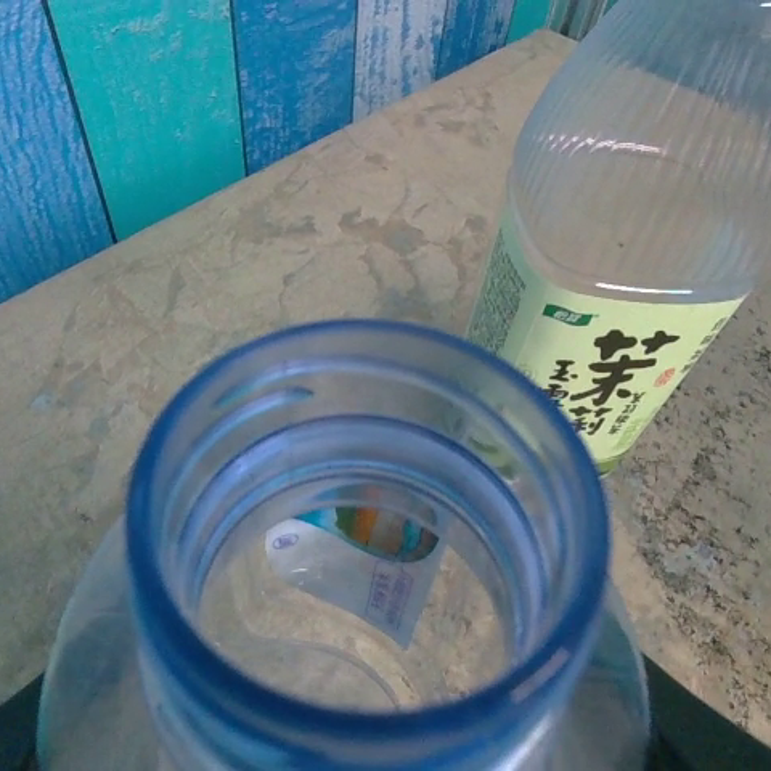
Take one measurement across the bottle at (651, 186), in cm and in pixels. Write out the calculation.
Actual size: about 6.6 cm
Edges: (538, 101), (761, 269)
Size in the image = sqrt((761 - 538)^2 + (269 - 101)^2) = 279 px
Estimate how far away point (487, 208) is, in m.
0.362
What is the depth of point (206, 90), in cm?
33.3
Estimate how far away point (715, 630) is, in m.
0.218
